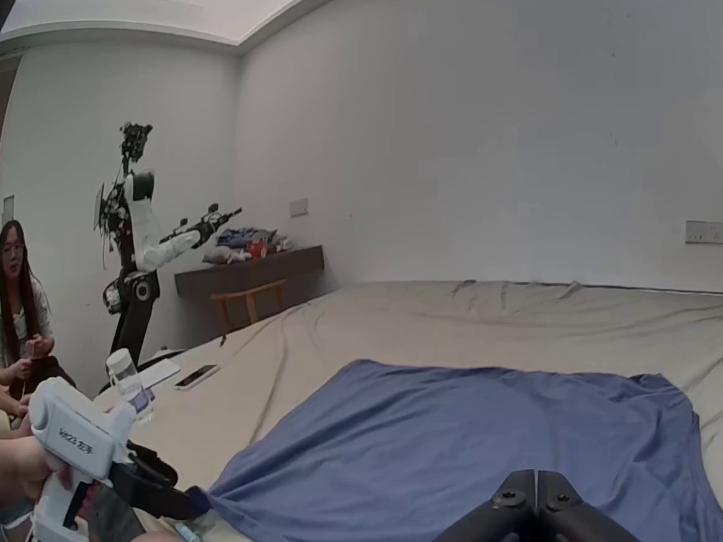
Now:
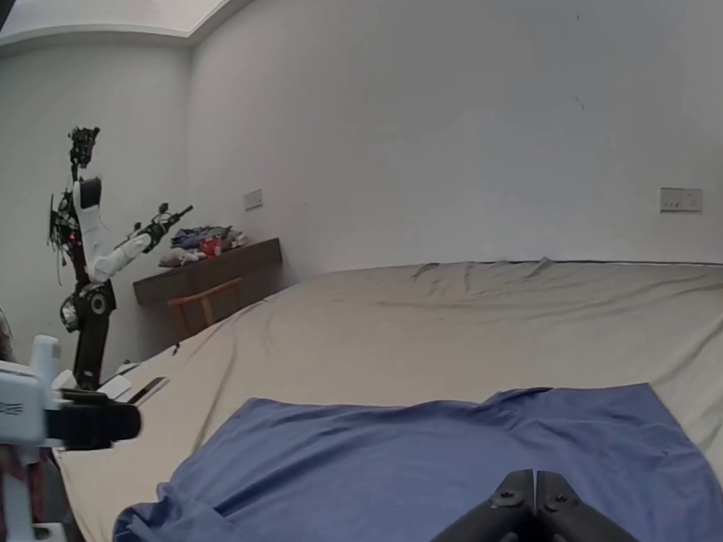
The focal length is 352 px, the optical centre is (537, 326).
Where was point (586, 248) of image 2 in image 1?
[614, 274]
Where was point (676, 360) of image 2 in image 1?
[686, 379]
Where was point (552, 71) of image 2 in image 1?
[589, 106]
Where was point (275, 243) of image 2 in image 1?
[318, 250]
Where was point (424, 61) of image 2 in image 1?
[469, 89]
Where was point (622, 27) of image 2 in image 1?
[654, 65]
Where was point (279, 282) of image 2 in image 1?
[320, 286]
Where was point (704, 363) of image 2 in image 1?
[710, 383]
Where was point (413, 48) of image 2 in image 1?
[458, 76]
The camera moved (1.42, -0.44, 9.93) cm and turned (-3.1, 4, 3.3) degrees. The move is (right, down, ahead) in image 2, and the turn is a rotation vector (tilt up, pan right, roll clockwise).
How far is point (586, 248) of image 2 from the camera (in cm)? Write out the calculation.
In image 1: (614, 274)
Lens distortion: small
With the camera's turn undone = (614, 274) rotated by (3.1, -4, -3.3) degrees = (586, 251)
Disparity in y = 251 − 248 = 3 px, too small to triangulate
Depth by eye ≈ 139.1 cm
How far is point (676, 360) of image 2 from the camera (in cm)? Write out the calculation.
In image 1: (686, 379)
Lens distortion: too large to triangulate
Depth by eye ≈ 57.1 cm
